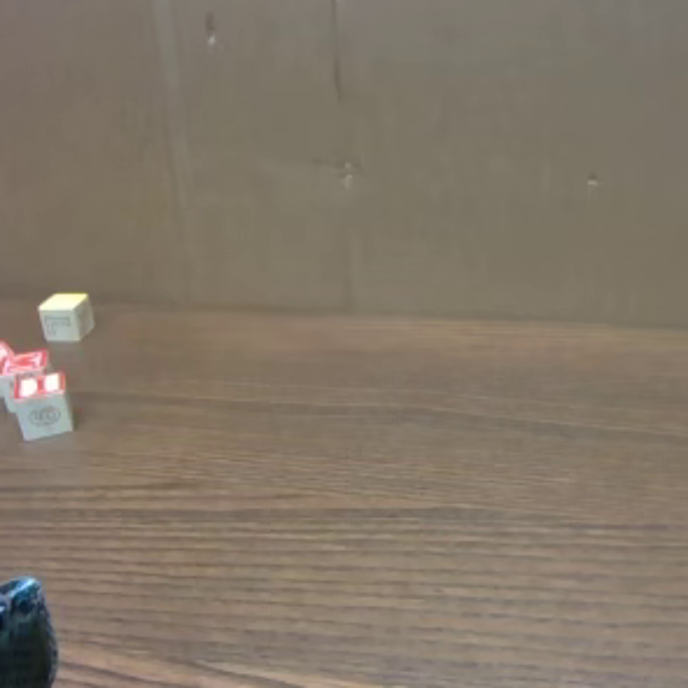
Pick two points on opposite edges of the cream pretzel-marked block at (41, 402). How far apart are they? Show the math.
Actual size: about 3.8 cm
Opposite edges: (37, 377), (47, 434)
Size in the image = sqrt((47 - 37)^2 + (434 - 377)^2) = 58 px
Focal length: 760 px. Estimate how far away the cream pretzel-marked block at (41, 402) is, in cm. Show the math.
Depth = focal length * actual size / size in the image = 760 * 3.8 / 58 = 49.8 cm
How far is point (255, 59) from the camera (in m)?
0.577
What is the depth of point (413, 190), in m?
0.601
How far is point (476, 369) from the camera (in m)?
0.556
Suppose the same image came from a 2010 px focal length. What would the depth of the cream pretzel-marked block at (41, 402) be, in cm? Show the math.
Depth = focal length * actual size / size in the image = 2010 * 3.8 / 58 = 131.7 cm
